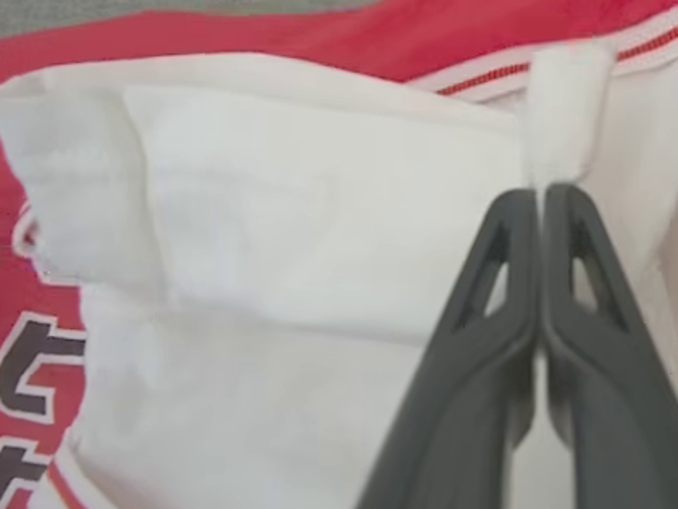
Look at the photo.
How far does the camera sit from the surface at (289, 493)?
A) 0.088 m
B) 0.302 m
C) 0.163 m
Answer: C
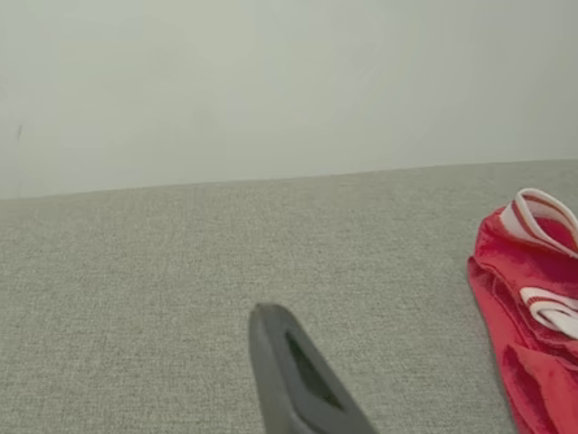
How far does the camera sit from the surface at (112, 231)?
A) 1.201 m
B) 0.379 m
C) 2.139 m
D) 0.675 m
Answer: B
